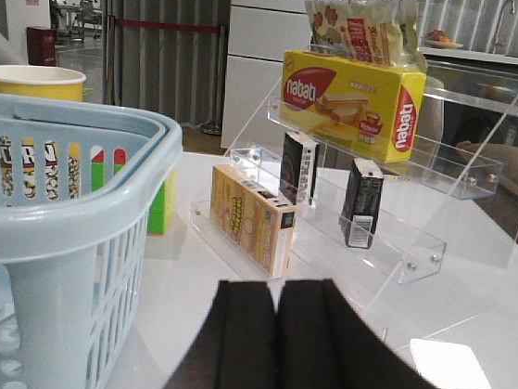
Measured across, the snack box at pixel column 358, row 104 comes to 0.092 m.
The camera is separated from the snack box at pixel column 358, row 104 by 0.481 m.
